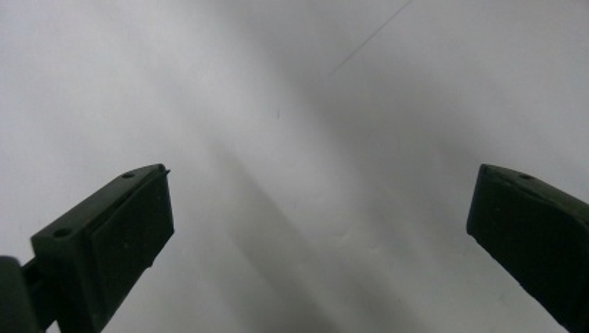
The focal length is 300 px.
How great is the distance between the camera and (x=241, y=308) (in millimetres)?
126

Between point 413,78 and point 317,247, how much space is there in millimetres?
85

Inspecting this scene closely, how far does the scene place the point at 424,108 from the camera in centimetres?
13.2

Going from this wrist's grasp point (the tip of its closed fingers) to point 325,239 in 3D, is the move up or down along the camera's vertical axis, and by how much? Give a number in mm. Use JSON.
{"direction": "down", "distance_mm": 24}

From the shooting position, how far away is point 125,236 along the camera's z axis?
0.215ft

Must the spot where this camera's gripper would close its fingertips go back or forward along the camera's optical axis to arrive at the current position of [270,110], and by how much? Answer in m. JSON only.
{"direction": "forward", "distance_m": 0.021}

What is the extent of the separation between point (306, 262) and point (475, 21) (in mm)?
131

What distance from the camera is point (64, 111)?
0.437 ft

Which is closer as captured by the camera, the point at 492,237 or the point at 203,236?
the point at 492,237

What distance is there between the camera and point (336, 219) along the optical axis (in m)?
0.129

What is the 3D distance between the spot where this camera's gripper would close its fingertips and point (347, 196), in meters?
0.023

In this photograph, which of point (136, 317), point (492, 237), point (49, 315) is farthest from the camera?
point (136, 317)

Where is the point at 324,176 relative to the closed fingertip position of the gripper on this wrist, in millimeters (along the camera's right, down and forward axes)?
(4, -2, 18)

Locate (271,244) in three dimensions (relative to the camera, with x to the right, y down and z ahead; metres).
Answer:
(-0.009, 0.033, 0.128)

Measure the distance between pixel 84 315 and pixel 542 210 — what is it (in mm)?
97

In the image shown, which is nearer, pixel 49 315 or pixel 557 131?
pixel 49 315

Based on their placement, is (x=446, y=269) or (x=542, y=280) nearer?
(x=542, y=280)

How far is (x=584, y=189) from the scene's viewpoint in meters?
0.128

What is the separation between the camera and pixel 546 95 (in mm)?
132

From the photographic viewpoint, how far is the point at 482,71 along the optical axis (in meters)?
0.133

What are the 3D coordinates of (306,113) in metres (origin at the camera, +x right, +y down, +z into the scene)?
(0.005, -0.023, 0.133)

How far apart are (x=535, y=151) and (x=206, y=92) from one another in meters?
0.146

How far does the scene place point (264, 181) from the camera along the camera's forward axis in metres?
0.130

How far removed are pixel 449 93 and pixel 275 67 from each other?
0.078 m

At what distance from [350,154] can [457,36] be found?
73 millimetres

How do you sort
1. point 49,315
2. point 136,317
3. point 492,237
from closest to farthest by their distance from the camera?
point 49,315 < point 492,237 < point 136,317

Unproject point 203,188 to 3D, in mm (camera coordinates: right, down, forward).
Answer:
(-39, 9, 130)
